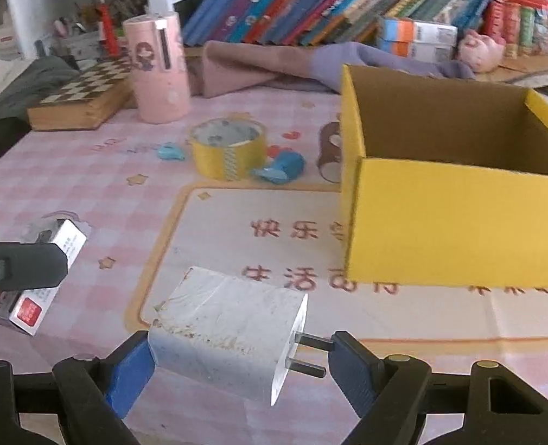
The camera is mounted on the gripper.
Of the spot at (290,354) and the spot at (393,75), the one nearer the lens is the spot at (290,354).
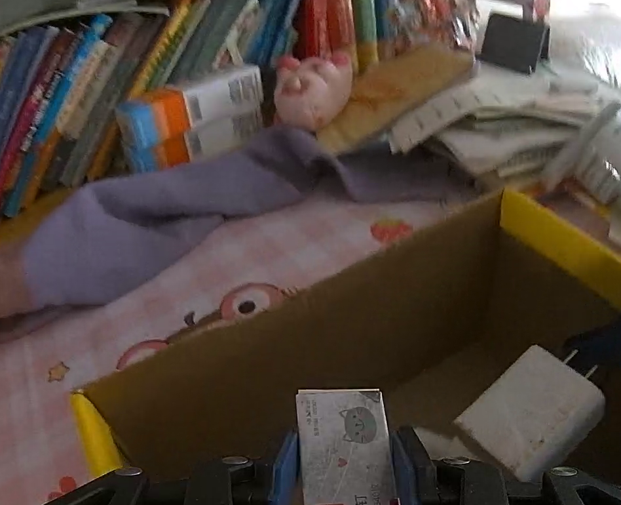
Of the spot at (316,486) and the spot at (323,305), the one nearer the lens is the spot at (316,486).
